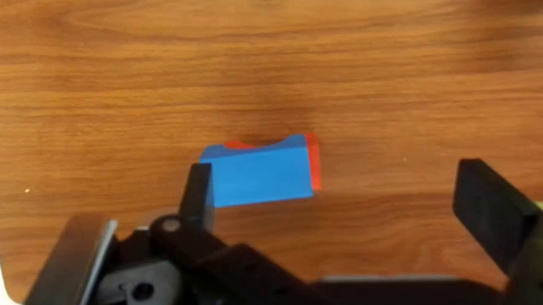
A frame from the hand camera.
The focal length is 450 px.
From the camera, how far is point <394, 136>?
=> Estimated at 308 millimetres.
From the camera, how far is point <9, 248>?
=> Estimated at 344 millimetres.
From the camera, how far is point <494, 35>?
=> Estimated at 282 millimetres.
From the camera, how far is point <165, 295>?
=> Estimated at 111 millimetres.
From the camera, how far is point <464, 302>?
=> Estimated at 91 millimetres.
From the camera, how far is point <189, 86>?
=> Estimated at 297 millimetres.
